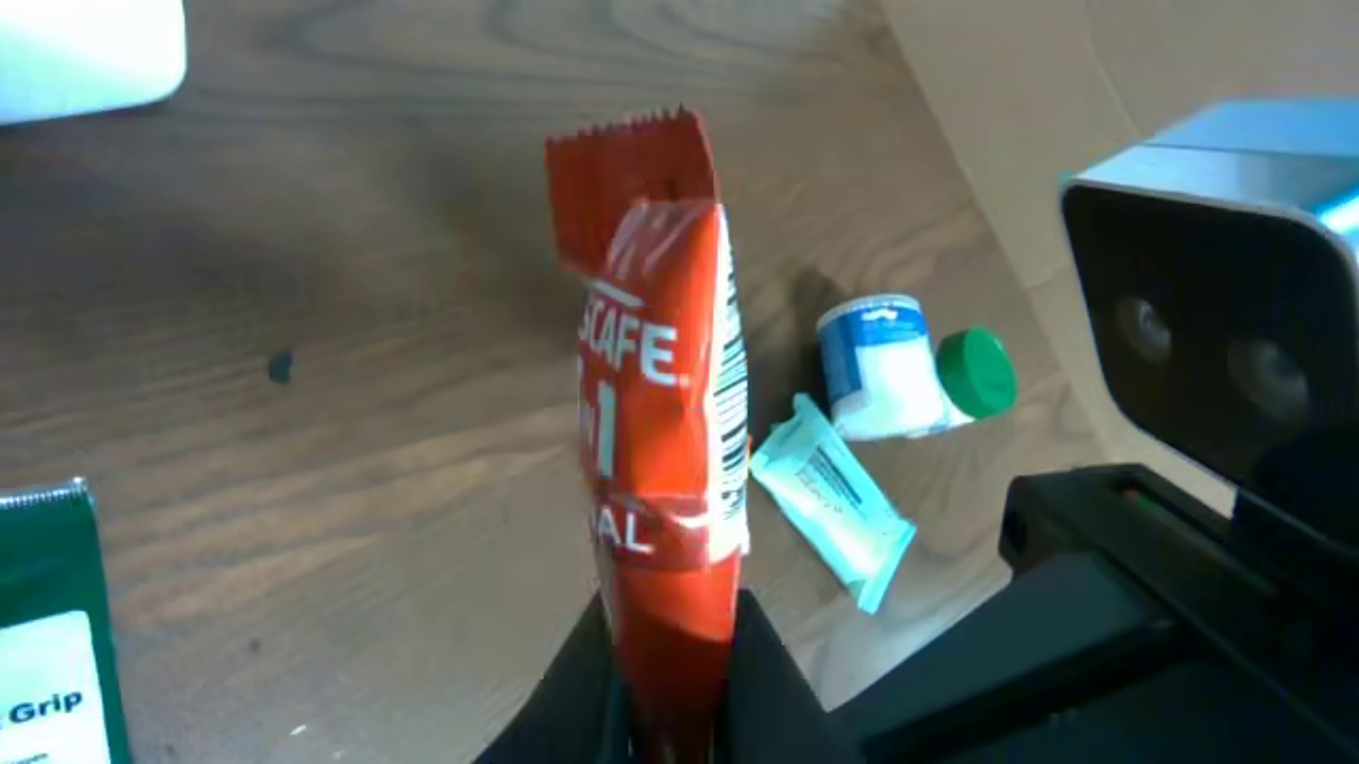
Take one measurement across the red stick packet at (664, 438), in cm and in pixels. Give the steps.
True span ≈ 1.6 cm
Opposite edges: (581, 448), (746, 429)
Apparent span = √((746 - 581)² + (448 - 429)²) = 166 px
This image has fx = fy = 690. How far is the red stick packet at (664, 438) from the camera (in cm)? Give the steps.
Distance = focal length × true span / apparent span = 690 × 1.6 / 166 = 6.7 cm
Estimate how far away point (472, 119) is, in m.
0.396
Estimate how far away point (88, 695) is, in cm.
21.8
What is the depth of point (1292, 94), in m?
0.630
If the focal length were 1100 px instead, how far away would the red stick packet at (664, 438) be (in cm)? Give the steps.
Distance = focal length × true span / apparent span = 1100 × 1.6 / 166 = 10.6 cm
